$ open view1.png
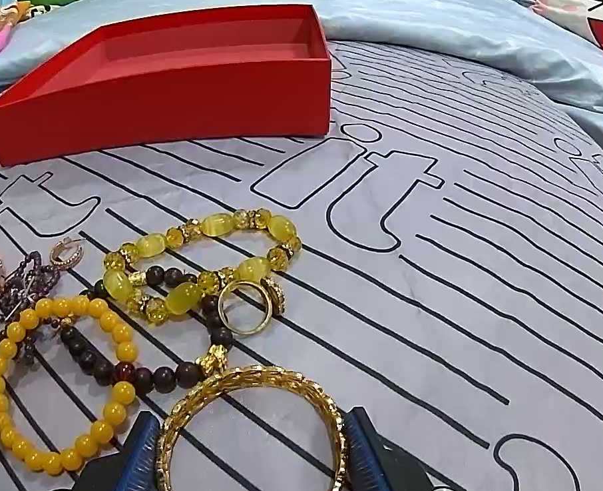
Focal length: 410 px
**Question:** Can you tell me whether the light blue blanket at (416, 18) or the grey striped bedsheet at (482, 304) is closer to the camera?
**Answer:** The grey striped bedsheet.

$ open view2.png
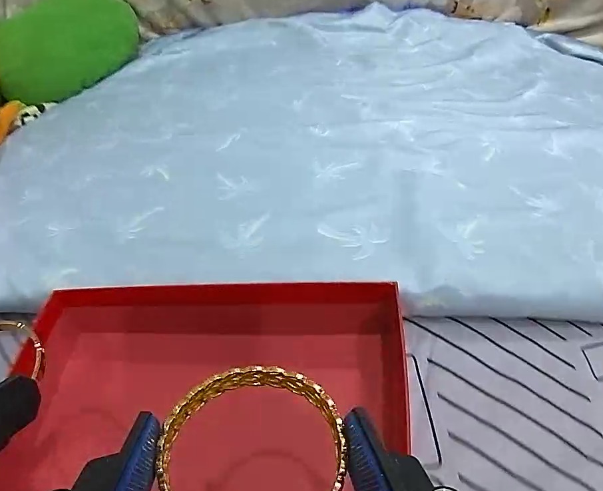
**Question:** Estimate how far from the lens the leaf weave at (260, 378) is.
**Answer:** 0.130 metres.

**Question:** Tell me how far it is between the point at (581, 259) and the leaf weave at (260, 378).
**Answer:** 0.261 metres.

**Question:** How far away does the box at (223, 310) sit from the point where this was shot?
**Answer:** 0.260 metres.

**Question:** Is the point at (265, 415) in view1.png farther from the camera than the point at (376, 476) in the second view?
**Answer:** Yes.

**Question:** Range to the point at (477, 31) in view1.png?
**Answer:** 0.446 metres.

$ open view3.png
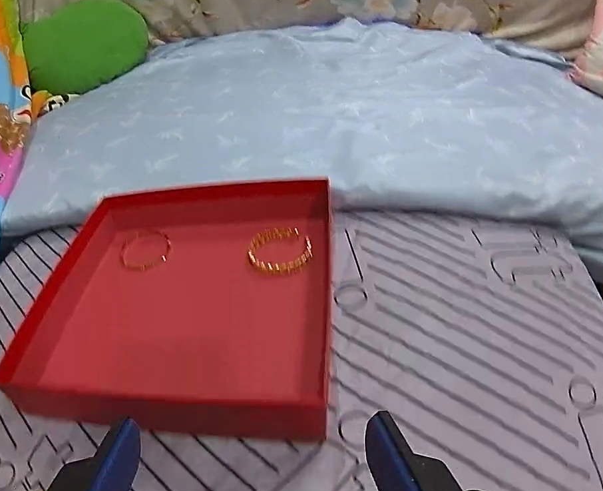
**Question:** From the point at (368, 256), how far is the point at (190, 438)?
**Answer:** 0.217 metres.

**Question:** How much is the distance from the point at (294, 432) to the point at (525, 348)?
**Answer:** 0.188 metres.

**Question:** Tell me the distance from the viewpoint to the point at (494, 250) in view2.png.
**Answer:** 0.269 metres.

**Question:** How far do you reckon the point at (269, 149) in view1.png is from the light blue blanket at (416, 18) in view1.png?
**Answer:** 0.358 metres.

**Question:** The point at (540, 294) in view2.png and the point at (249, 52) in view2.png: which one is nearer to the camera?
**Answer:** The point at (540, 294) in view2.png.

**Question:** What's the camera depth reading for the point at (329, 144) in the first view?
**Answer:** 0.245 metres.

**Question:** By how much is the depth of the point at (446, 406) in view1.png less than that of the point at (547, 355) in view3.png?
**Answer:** 0.145 metres.

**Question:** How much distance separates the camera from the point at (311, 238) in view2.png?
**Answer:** 0.294 metres.

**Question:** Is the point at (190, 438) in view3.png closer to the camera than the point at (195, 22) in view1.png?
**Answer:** Yes.

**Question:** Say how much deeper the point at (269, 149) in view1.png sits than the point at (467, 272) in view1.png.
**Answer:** 0.069 metres.

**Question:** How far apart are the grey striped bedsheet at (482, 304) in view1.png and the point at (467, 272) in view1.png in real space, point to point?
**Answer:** 0.018 metres.

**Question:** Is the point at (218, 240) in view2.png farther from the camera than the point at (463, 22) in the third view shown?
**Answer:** No.

